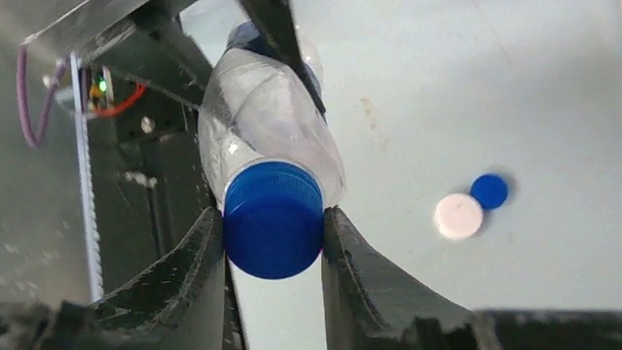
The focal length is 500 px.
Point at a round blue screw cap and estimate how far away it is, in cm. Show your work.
Position in the image: (273, 219)
Edges: (273, 161), (273, 279)
Span in the image = 279 - 161 = 118 px
Physical span ≈ 3.2 cm
Distance = focal length × physical span / span in the image = 500 × 3.2 / 118 = 13.6 cm
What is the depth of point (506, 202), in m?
0.43
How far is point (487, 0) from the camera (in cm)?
50.0
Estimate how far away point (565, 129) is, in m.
0.44
